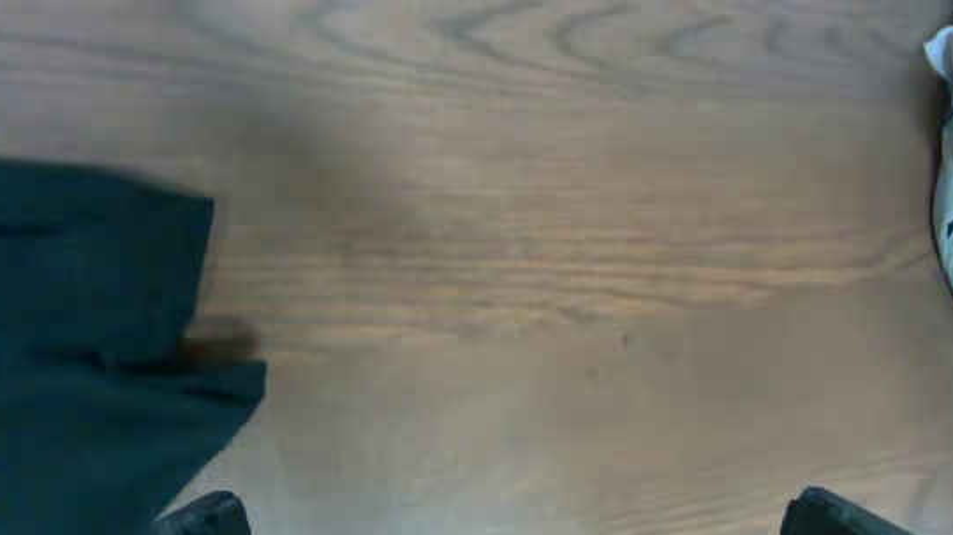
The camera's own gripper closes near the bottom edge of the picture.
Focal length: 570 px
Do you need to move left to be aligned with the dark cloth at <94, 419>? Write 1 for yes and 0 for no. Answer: 1
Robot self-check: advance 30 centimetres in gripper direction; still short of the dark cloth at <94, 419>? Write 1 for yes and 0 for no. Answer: 0
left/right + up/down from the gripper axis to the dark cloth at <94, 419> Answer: left 19.6 centimetres, then down 8.6 centimetres
